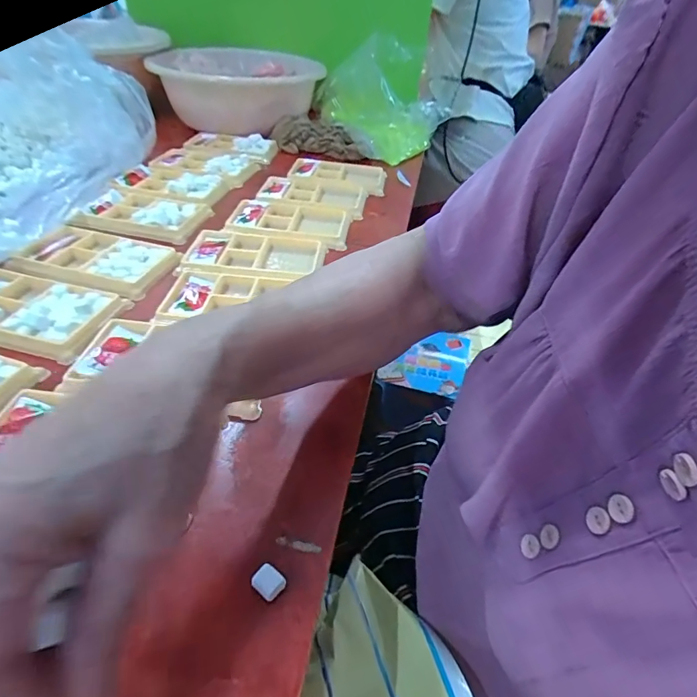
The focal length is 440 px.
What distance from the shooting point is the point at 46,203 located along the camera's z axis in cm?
45.6

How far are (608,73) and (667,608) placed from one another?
22.1 centimetres

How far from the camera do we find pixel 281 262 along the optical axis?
17.63 inches

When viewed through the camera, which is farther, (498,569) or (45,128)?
(45,128)

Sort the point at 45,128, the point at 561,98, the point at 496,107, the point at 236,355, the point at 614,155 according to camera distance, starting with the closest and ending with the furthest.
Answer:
the point at 236,355 < the point at 614,155 < the point at 561,98 < the point at 45,128 < the point at 496,107

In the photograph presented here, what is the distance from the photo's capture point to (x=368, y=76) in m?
0.734

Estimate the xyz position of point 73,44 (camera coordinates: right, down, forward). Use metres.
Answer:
(-0.318, -0.352, 0.504)

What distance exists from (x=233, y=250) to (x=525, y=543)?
354mm

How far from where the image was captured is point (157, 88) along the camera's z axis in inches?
27.37

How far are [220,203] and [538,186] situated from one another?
16.43 inches

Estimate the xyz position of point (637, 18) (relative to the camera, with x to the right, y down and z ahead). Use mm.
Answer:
(115, -131, 173)

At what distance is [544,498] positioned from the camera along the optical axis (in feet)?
0.781

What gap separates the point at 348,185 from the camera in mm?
588

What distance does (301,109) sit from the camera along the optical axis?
70.2 centimetres

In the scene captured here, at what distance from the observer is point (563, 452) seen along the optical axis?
22.4 cm

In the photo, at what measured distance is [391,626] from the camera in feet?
0.988

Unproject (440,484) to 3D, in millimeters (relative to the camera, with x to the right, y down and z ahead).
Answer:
(70, 103, 331)

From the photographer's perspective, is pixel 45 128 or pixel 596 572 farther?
pixel 45 128

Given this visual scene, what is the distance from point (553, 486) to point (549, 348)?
74 mm

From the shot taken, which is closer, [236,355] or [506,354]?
[236,355]

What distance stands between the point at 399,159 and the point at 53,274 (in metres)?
0.528

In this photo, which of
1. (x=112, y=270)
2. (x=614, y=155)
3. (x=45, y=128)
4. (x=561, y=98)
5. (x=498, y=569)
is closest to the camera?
(x=614, y=155)

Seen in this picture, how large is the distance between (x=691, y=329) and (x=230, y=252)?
1.226 feet
